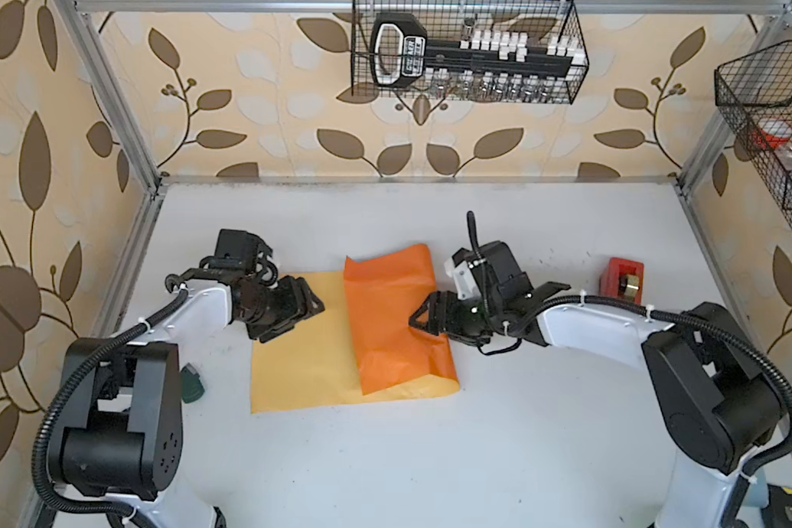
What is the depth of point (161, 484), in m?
0.485
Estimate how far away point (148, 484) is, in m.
0.464
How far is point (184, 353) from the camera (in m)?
0.557
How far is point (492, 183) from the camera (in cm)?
122.9
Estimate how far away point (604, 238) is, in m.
1.126
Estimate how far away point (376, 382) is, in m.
0.873
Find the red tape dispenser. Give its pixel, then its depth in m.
(621, 279), 0.979 m
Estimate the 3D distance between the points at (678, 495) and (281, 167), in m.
0.941
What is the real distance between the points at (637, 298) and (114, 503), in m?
0.831
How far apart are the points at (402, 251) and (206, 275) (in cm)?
43.2
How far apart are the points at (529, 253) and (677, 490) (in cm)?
55.1
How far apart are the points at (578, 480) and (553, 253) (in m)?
0.426
